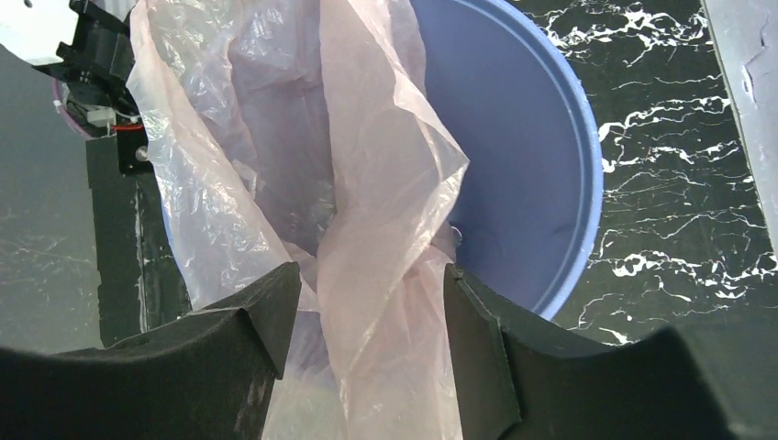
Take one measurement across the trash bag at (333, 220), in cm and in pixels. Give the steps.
Real size ≈ 12.1 cm
Edges: (167, 220), (444, 220)
Size in pixels = 444 - 167 = 277 px
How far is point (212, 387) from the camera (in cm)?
7.4
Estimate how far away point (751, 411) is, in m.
0.030
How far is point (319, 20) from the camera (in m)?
0.238
